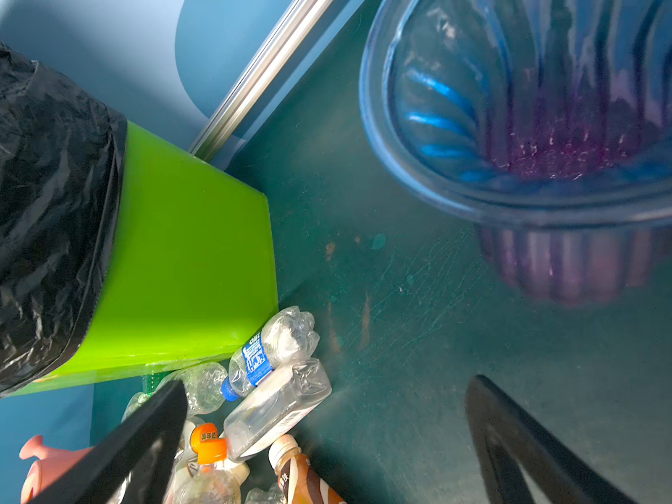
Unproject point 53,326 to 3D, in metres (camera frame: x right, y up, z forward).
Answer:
(-0.205, -0.050, 0.195)

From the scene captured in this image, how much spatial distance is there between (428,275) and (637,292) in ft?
0.452

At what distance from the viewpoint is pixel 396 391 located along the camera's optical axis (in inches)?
11.34

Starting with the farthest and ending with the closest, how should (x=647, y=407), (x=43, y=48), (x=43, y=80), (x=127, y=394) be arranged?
(x=127, y=394), (x=43, y=48), (x=43, y=80), (x=647, y=407)

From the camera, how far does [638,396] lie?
0.660ft

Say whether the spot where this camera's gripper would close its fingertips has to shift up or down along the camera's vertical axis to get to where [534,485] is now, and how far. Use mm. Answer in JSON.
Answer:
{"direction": "down", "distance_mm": 36}

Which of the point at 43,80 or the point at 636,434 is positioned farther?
the point at 43,80

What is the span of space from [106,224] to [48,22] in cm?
27.8

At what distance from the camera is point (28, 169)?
0.639ft

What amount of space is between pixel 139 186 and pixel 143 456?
271 millimetres

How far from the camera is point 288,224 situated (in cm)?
42.0

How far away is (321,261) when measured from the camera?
370mm

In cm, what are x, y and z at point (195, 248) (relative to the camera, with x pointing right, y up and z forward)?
(-15.9, 0.5, 31.1)

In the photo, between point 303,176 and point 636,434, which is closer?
point 636,434

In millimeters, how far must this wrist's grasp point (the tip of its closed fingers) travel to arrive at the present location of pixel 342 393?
245

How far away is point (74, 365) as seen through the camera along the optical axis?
222mm

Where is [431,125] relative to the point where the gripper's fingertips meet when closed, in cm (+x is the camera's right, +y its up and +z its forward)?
(4.0, 8.3, -0.3)

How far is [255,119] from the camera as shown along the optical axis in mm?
502

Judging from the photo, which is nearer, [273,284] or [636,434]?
[636,434]

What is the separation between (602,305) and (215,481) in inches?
16.01

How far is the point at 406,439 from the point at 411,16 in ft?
0.983

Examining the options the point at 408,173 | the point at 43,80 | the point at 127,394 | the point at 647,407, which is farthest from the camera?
the point at 127,394

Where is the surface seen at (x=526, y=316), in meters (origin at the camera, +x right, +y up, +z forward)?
(0.150, -0.046, 0.240)

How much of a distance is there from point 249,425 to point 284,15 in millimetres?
478

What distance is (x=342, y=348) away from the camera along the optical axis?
12.99 inches

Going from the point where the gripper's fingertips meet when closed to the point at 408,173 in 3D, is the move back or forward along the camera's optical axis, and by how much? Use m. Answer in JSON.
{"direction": "back", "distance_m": 0.022}

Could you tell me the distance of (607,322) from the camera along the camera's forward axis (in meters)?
0.214
